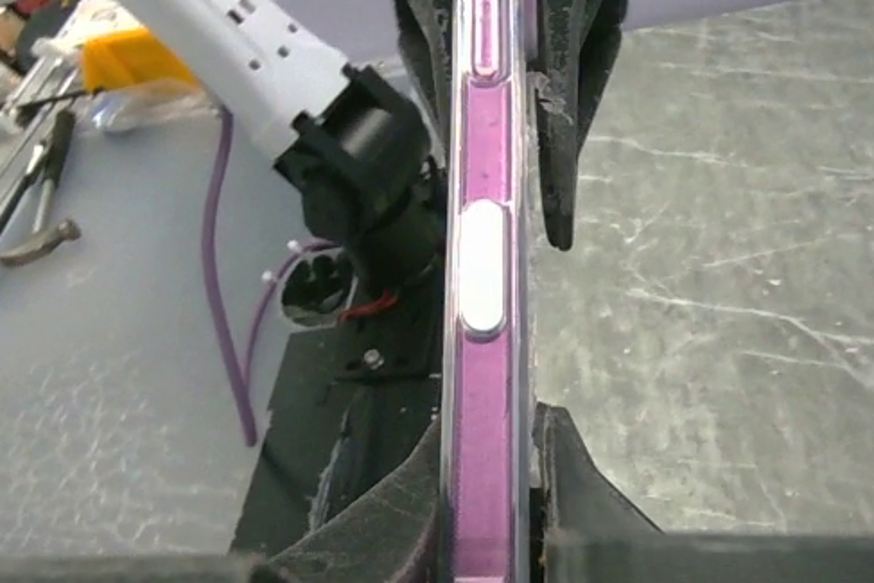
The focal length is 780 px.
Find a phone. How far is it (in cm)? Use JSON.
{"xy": [485, 404], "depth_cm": 9.6}
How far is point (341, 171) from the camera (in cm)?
45.1
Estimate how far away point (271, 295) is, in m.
0.599
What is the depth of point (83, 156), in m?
0.816
